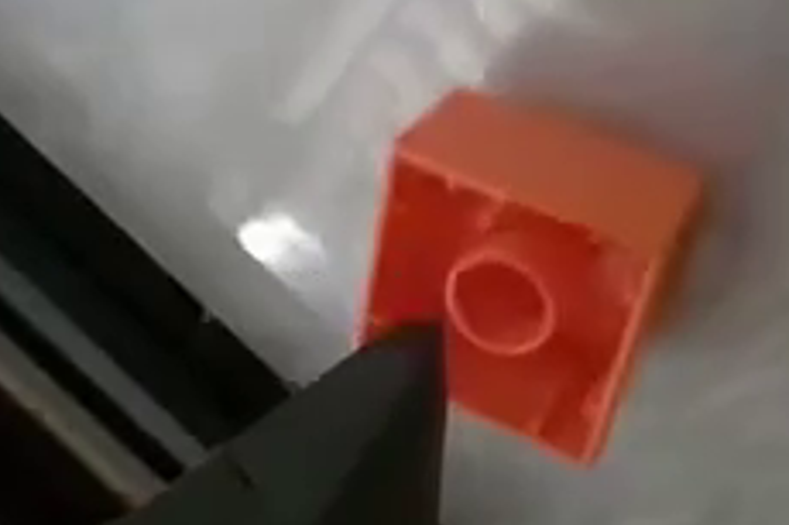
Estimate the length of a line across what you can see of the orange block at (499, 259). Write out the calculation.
True size ≈ 3.5 cm
Edge pixels: (383, 213), (654, 322)
Size in the image = √((654 − 383)² + (322 − 213)²) = 292 px
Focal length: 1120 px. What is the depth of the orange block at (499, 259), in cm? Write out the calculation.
Distance from the camera = focal length × true size ÷ size in the image = 1120 × 3.5 ÷ 292 = 13.4 cm
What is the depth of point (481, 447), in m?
0.169
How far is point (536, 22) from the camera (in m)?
0.138
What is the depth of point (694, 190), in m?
0.135
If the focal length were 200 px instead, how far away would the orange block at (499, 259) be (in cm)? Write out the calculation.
Distance from the camera = focal length × true size ÷ size in the image = 200 × 3.5 ÷ 292 = 2.4 cm
